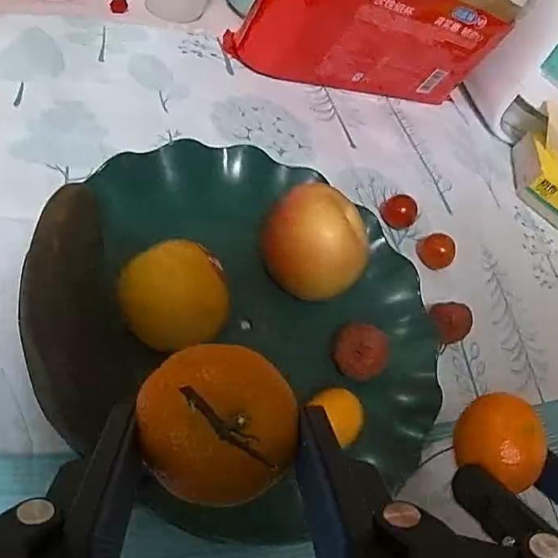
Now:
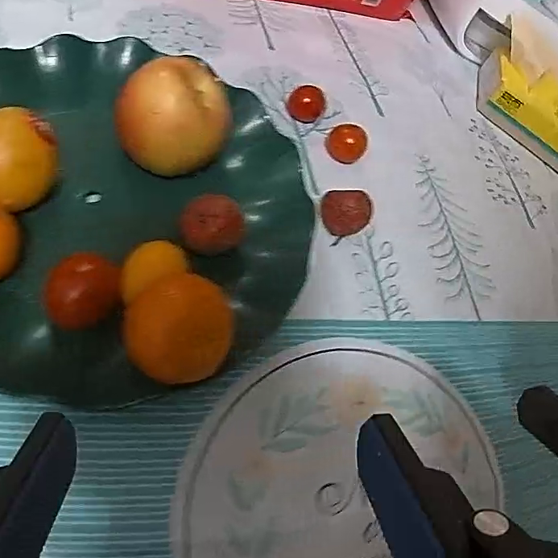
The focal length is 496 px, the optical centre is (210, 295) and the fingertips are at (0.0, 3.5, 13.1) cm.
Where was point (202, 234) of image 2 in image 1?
[359, 365]
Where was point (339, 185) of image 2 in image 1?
[439, 295]
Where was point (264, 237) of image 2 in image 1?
[403, 360]
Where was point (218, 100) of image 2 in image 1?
[358, 227]
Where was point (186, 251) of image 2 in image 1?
[338, 376]
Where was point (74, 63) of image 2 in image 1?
[200, 172]
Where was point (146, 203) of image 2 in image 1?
[294, 328]
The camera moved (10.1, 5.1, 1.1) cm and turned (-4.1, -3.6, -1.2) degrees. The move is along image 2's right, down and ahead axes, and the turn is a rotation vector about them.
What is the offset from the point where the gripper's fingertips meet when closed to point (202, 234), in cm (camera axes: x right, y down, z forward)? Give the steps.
In image 1: (359, 365)
Lens distortion: small
Corrected for the turn = (359, 365) rotated by (4.1, 3.6, 1.2) degrees = (391, 334)
Shift in x = 391 - 202 = 189 px
Pixels from centre = 391 - 210 = 181 px
Depth = (focal length × move right - pixels from centre × move ahead) / shift = (496 × 10.1 - 181 × 1.1) / 189 = (5009.6 - 199.1) / 189 = 4810.5 / 189 = 25.5 cm
Right of the camera = (x - centre x) × depth / focal length = (202 - 210) × 25.5 / 496 = -0.4 cm
Down from the camera = (y - centre y) × depth / focal length = (234 - 295) × 25.5 / 496 = -3.1 cm
From the fingertips = (right, down, depth) - fingertips = (-0.4, -3.1, 25.5) - (0.0, 3.5, 13.1) = (-0.4, -6.6, 12.4) cm
Between the fingers? no
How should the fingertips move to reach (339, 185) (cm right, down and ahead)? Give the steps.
In image 1: (439, 295)
Lens distortion: too large to triangulate
Depth ≈ 32.0 cm
Right of the camera ≈ 8.7 cm
Down from the camera ≈ -7.4 cm
From the fingertips = (right, down, depth) - fingertips = (8.7, -7.4, 32.0) - (0.0, 3.5, 13.1) = (8.7, -10.9, 18.9) cm
Between the fingers? no
